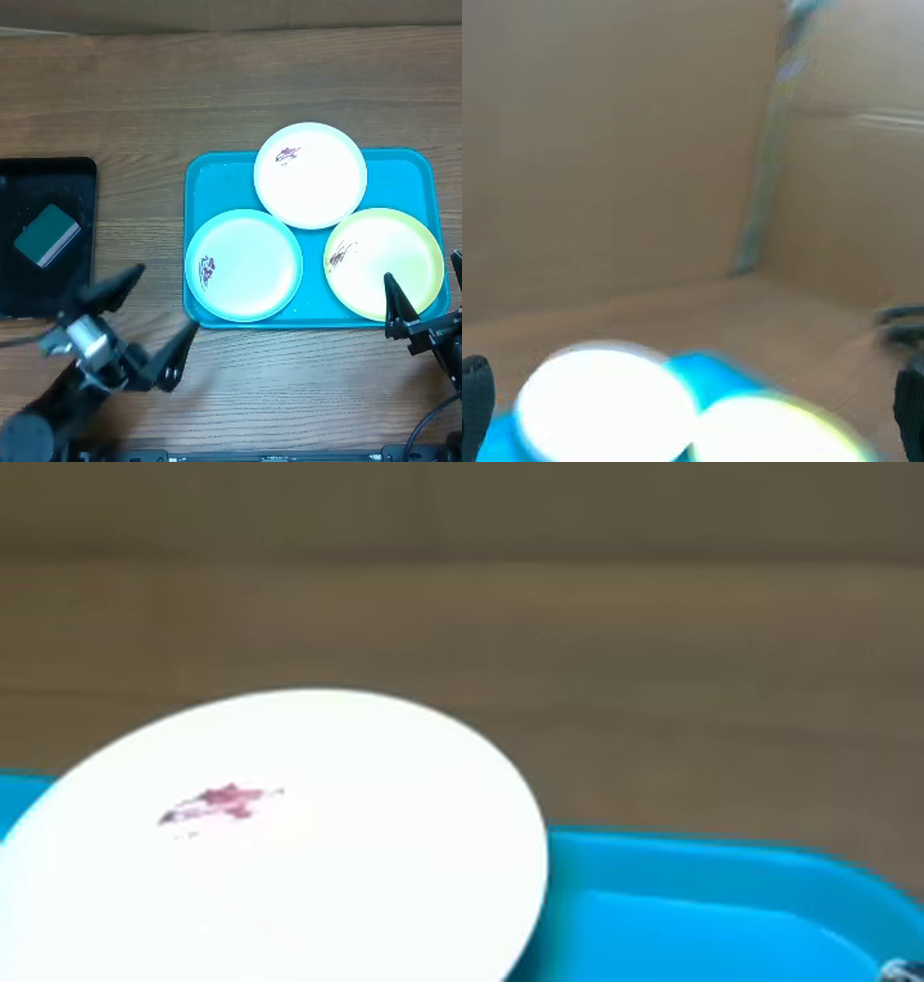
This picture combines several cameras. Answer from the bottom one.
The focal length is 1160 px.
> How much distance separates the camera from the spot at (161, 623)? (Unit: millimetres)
612 mm
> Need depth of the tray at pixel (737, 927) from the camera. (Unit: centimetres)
38.2 cm
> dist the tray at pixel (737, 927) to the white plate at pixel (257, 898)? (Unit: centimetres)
15.6 cm
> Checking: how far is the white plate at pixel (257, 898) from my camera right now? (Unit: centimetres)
39.9 cm
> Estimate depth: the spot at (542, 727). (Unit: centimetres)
49.4 cm
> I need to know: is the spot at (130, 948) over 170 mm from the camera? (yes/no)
yes
